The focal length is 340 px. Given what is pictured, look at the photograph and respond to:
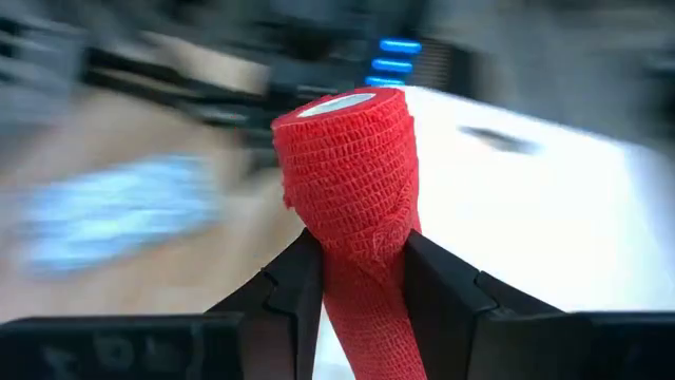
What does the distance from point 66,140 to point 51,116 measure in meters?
0.06

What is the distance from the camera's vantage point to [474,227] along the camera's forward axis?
494 mm

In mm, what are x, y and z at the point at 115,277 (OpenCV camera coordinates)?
(-267, 108, 414)

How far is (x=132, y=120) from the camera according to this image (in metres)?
0.56

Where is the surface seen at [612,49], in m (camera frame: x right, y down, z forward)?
(2.417, -1.215, 2.963)

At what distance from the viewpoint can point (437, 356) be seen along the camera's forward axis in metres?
0.08

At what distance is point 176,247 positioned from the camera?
17.85 inches

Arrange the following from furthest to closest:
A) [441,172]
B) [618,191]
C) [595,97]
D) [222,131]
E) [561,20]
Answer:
1. [561,20]
2. [595,97]
3. [222,131]
4. [441,172]
5. [618,191]

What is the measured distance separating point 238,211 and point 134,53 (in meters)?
0.39

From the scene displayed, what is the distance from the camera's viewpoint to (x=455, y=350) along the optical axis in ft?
0.23

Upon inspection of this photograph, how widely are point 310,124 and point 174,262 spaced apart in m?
0.42

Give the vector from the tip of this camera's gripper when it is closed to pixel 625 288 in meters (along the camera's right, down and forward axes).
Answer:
(0.274, 0.079, 0.223)

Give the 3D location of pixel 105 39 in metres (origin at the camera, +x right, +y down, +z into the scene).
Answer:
(-0.398, -0.259, 0.590)

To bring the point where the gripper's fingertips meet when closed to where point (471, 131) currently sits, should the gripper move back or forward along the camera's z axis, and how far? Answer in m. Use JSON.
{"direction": "forward", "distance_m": 0.313}

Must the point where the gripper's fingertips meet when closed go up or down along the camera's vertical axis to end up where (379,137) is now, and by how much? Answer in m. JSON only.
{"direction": "up", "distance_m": 0.031}

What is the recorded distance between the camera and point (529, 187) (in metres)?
0.46

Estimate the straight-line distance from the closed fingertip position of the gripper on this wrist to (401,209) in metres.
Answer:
0.02

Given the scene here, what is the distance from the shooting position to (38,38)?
0.51 m

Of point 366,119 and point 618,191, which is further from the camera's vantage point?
point 618,191

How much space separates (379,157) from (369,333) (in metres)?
0.05

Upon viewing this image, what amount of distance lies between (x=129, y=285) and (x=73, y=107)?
331mm

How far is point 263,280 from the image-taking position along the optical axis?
71 millimetres

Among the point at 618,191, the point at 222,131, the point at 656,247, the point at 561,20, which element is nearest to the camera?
the point at 656,247

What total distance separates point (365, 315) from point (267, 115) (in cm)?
30.2

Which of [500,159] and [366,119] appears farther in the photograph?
[500,159]

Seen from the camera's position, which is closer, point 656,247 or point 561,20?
point 656,247

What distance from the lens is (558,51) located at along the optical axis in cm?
280.7
